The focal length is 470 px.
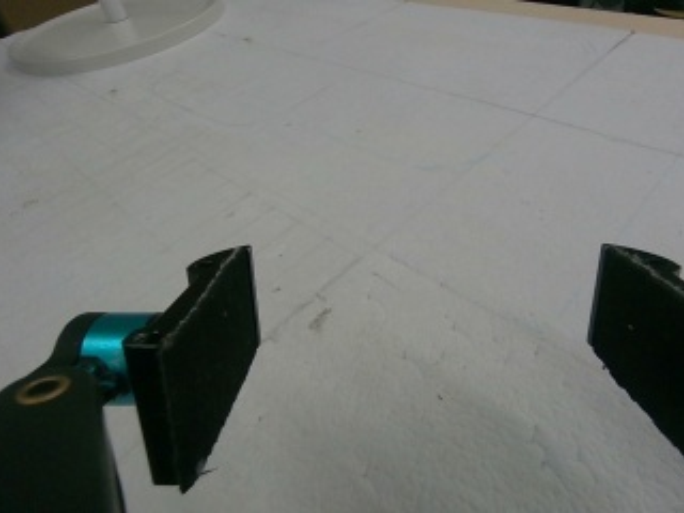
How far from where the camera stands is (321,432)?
13.7 centimetres

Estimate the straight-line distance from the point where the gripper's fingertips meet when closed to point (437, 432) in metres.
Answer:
0.048

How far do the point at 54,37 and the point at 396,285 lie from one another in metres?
0.499

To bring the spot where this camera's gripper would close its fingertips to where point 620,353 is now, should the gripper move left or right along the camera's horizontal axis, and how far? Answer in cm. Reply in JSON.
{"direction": "right", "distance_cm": 3.7}

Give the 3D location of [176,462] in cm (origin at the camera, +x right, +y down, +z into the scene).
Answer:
(-2.4, 3.0, 6.9)

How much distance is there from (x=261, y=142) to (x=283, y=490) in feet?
0.646

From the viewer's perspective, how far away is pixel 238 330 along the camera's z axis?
0.094 m

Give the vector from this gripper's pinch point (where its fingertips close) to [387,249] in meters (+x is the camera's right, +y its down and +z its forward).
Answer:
(0.002, -0.009, 0.077)

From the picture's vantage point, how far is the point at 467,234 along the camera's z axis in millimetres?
185

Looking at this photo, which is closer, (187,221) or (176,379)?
(176,379)

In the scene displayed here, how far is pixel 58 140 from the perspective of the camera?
1.066 ft

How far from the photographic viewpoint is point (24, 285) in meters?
0.216

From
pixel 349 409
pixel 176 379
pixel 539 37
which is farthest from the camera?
pixel 539 37

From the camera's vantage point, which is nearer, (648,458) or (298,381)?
(648,458)

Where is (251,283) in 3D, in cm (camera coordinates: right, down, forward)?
(-2.0, 0.6, 10.5)

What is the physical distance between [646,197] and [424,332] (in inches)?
4.37

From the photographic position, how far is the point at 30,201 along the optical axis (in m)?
0.270

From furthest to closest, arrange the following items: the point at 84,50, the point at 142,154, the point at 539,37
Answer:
the point at 84,50 → the point at 539,37 → the point at 142,154

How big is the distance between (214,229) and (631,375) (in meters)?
0.181

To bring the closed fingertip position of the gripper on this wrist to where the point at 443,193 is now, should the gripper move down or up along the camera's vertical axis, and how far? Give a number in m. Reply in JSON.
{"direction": "up", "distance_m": 0.035}

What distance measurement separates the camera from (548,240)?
0.174 m

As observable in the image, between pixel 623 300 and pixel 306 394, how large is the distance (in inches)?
3.80

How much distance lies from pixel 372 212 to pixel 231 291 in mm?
123

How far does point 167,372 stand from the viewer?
67mm

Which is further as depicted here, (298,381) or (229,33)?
(229,33)

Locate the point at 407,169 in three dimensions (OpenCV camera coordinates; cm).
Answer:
(3.2, -4.2, 22.5)

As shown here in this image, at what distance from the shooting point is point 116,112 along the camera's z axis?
343 mm
